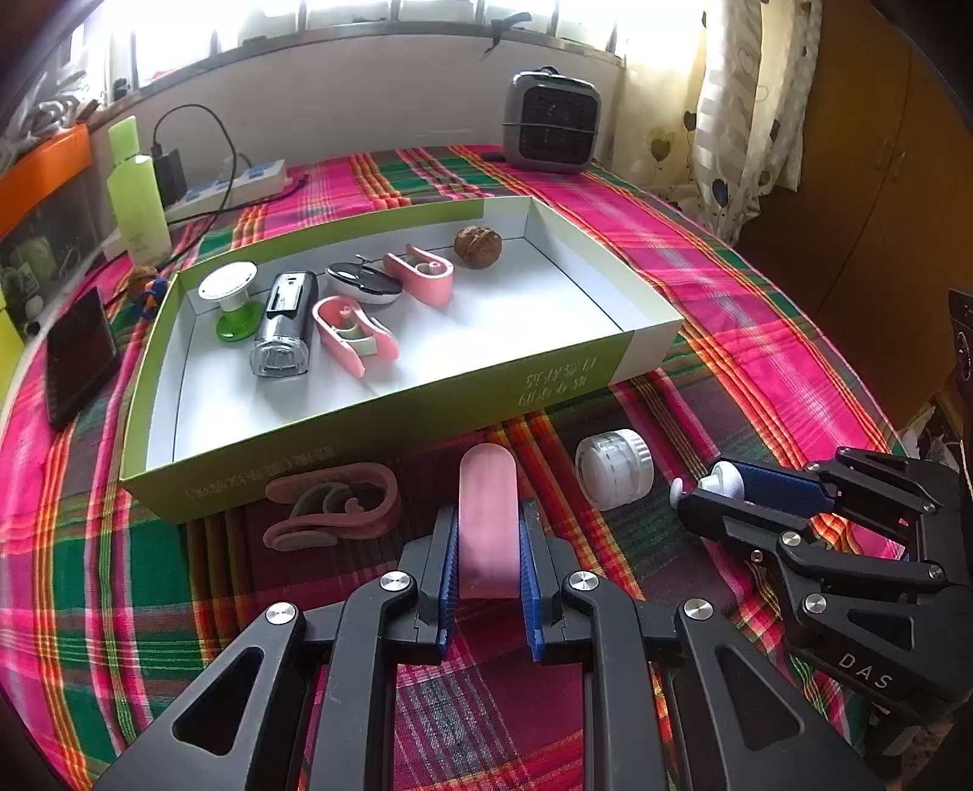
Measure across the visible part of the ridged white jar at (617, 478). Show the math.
Actual size ≈ 2.6 cm
Endpoints: (604, 432), (625, 504)
Size in the image = sqrt((625 - 604)^2 + (504 - 432)^2) = 75 px
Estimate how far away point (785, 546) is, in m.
0.083
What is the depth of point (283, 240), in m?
0.178
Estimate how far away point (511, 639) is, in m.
0.104
